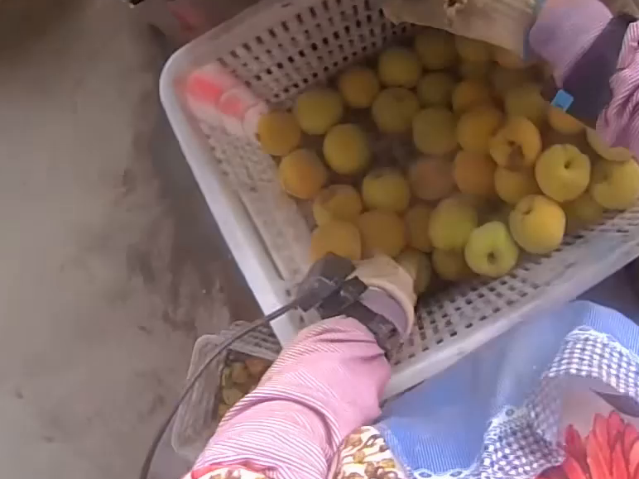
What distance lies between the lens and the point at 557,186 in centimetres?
49.0

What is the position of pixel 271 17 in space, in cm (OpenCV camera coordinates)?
(-4.3, -19.7, 42.2)

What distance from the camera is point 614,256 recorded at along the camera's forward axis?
1.244ft

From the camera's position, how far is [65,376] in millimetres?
1722

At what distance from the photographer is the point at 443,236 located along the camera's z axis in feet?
1.89

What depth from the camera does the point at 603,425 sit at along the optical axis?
0.19 metres

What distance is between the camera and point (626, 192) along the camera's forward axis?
1.564 ft

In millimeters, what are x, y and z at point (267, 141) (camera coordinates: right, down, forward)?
(-68, -128, 658)

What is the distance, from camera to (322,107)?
641 mm

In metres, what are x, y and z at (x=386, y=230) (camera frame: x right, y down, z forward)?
(0.083, -0.011, 0.629)

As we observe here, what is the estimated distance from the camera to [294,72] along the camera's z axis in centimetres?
57.4

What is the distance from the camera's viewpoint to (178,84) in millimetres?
425
